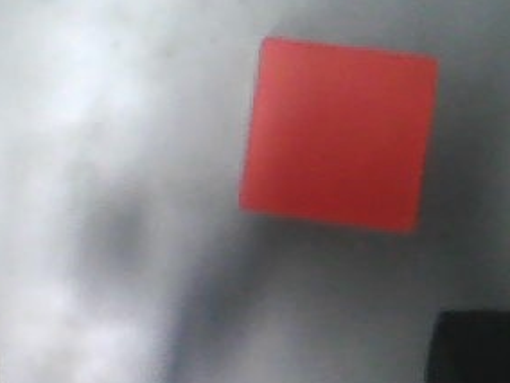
Operator: How wide do my fingers need to spread to hold the bright red block seen at (342, 112)?
Robot: 0.037 metres
Operator: what depth is the bright red block seen at (342, 112) at
Robot: 0.187 metres
